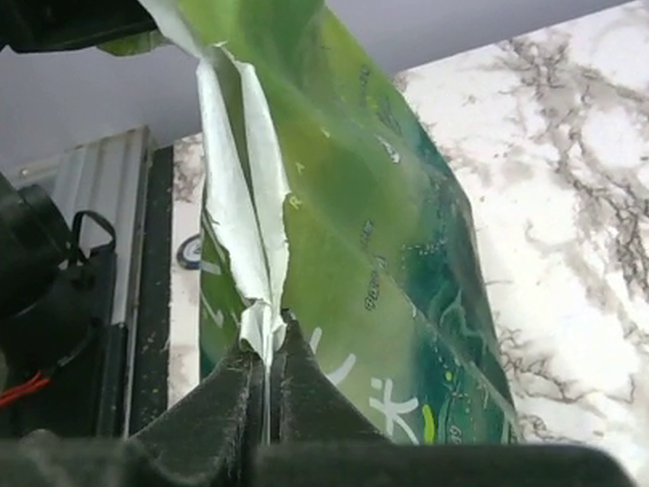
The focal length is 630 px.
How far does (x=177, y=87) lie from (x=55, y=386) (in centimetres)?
35.1

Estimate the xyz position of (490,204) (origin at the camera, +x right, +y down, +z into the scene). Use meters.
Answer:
(0.119, -0.028, 0.457)

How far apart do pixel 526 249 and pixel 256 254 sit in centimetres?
31.7

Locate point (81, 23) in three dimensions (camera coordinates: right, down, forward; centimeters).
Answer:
(-7.4, -6.7, 18.8)

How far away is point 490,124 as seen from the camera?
529mm

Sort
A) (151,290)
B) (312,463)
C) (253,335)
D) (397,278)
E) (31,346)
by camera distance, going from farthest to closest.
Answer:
1. (151,290)
2. (31,346)
3. (397,278)
4. (253,335)
5. (312,463)

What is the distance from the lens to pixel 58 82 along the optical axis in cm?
62.5

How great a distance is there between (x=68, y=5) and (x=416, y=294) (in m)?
0.139

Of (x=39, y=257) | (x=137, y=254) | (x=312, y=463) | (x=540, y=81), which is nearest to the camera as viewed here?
(x=312, y=463)

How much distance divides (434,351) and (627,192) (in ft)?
0.989

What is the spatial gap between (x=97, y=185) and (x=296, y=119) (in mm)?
489

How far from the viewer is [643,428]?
1.024 ft

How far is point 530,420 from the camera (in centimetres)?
32.8

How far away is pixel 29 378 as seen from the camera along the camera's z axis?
41.5 cm

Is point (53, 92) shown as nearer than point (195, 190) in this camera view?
No

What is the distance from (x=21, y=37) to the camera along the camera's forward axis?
184 mm

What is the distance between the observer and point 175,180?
583mm

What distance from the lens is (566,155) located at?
47.9cm

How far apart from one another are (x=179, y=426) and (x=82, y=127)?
0.639 metres

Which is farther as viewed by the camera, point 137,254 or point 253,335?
point 137,254

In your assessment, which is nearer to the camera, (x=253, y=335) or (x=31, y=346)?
(x=253, y=335)

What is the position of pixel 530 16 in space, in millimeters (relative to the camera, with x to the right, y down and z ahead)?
(211, -232, 655)

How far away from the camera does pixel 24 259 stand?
357 millimetres
